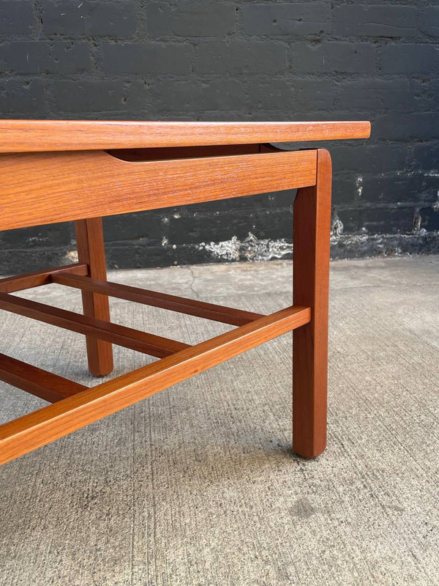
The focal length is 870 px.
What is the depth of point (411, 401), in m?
1.636
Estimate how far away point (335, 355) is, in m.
1.836
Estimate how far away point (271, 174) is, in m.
1.339
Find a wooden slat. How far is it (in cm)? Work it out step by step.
Pixel: (159, 299)
Opposite edges: (53, 277), (259, 317)
Size in the image = √((259 - 53)² + (317 - 277)²) = 210 px
Real size ≈ 35.8 cm
Depth = focal length · real size / size in the image = 870 · 35.8 / 210 = 148.3 cm
